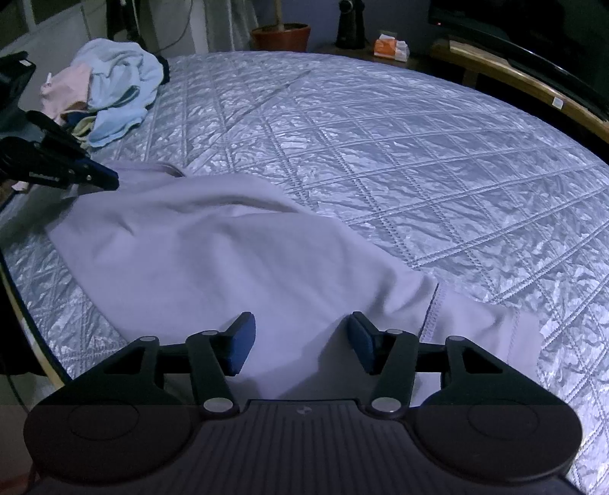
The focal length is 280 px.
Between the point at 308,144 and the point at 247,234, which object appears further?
the point at 308,144

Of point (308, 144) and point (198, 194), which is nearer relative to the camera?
point (198, 194)

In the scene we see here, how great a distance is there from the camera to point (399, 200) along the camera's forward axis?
0.747ft

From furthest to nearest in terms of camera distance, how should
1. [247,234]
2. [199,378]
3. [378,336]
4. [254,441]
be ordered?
[247,234] > [378,336] > [199,378] > [254,441]

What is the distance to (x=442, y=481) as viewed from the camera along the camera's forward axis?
33mm

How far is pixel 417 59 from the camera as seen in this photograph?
0.865m

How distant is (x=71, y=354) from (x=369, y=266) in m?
0.225

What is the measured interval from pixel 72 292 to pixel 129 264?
0.072 meters

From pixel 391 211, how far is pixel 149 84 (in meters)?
0.452

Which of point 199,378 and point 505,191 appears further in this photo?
point 505,191

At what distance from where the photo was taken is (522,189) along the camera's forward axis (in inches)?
9.35

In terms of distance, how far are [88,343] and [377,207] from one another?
25.1 cm

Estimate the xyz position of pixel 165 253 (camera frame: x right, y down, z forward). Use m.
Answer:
(-0.105, -0.003, 0.198)

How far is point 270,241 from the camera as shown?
0.559 ft

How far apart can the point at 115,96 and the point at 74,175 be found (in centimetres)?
25.9

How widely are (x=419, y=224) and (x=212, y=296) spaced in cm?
16.2

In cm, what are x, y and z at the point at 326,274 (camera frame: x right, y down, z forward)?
(1.2, 0.9, 15.6)

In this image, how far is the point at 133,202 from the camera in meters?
0.210

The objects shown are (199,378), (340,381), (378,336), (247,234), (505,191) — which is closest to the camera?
(199,378)

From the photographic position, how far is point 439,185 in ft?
0.782

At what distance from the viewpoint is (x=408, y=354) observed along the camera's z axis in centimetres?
7.9

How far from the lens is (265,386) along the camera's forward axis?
133 mm

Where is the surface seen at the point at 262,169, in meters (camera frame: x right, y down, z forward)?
(-0.040, -0.084, 0.259)
